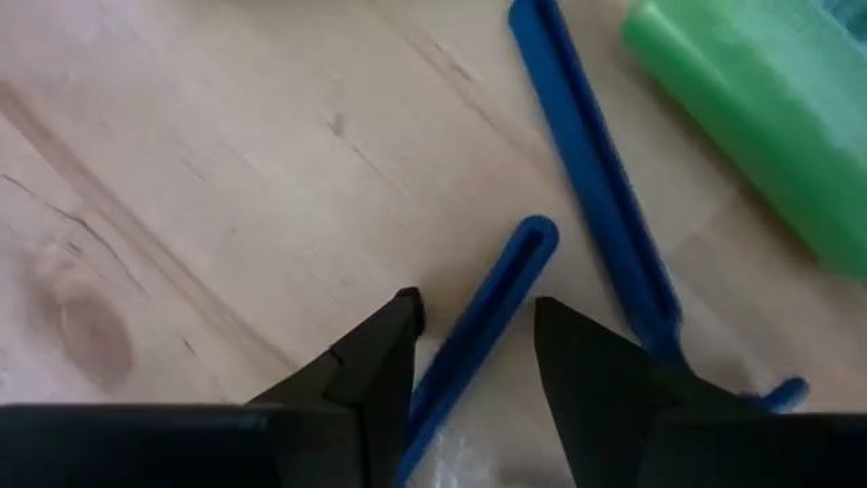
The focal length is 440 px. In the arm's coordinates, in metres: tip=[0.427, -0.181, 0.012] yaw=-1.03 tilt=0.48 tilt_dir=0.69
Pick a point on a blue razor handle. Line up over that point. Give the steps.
Blue razor handle: at (495, 290)
Where the gripper would land: (476, 325)
Error right in the picture ≈ 0.004 m
Error up in the picture ≈ 0.009 m
Picture right, in the arm's axes = (cos(yaw), sin(yaw)) = (cos(-1.03), sin(-1.03)) = (0.515, -0.857)
Picture up, in the arm's axes = (-sin(yaw), cos(yaw)) = (0.857, 0.515)
Move = error right × picture right + error up × picture up = 0.004 × (0.515, -0.857) + 0.009 × (0.857, 0.515) = (0.010, 0.001) m
Target = tip + move = (0.427, -0.181) + (0.010, 0.001) = (0.437, -0.180) m
Distance to move = √(0.010² + 0.001²) = 0.010 m
Already lined up (within 0.02 m)? 0.010 < 0.02, so yes
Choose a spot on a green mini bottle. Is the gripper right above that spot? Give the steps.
Green mini bottle: at (759, 109)
Where the gripper would land: (476, 325)
Error right in the picture ≈ 0.058 m
Error up in the picture ≈ 0.044 m
Picture right, in the arm's axes = (cos(yaw), sin(yaw)) = (cos(-1.03), sin(-1.03)) = (0.515, -0.857)
Picture up, in the arm's axes = (-sin(yaw), cos(yaw)) = (0.857, 0.515)
Move = error right × picture right + error up × picture up = 0.058 × (0.515, -0.857) + 0.044 × (0.857, 0.515) = (0.068, -0.027) m
Target = tip + move = (0.427, -0.181) + (0.068, -0.027) = (0.495, -0.208) m
Distance to move = √(0.068² + (-0.027)²) = 0.073 m
Lined up (within 0.02 m)? 0.073 ≥ 0.02, so no
